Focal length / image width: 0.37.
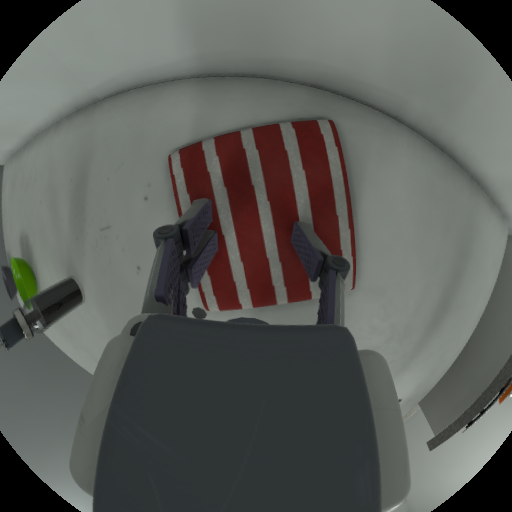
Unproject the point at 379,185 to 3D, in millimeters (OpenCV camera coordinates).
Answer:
(117, -67, 141)

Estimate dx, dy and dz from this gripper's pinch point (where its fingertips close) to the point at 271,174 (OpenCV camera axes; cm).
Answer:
(1.4, -5.3, 1.0)

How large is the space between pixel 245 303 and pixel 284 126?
16.2 cm

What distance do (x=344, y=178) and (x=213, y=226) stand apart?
0.394ft

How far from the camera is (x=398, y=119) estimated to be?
117mm

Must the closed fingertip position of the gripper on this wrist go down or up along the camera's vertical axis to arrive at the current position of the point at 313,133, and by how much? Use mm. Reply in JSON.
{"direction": "up", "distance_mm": 88}

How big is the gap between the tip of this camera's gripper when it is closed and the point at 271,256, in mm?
35

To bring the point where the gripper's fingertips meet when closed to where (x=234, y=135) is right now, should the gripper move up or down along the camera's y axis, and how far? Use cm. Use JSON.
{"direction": "up", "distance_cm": 8.8}

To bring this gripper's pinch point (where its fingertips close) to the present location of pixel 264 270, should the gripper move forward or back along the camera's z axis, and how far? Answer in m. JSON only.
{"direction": "forward", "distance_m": 0.032}

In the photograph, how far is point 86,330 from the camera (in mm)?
235

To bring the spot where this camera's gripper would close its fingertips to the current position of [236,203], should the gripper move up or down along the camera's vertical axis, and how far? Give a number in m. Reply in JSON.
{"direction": "up", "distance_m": 0.031}

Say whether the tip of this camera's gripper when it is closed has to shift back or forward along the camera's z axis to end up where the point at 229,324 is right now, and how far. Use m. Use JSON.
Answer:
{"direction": "back", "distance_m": 0.109}

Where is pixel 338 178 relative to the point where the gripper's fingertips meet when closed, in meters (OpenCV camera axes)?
(0.070, -0.052, 0.004)

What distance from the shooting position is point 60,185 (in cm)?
15.9

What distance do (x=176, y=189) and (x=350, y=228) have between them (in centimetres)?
15.7

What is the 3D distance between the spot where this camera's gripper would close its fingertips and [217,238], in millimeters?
34

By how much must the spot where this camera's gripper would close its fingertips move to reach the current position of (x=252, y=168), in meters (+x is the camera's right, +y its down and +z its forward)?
(-0.002, -0.058, 0.009)

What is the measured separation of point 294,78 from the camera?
0.374ft

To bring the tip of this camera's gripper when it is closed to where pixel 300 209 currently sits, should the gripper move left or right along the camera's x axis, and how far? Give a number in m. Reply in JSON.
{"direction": "right", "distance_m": 0.038}

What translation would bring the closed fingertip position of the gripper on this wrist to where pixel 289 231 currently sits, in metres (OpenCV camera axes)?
(0.029, -0.008, 0.023)
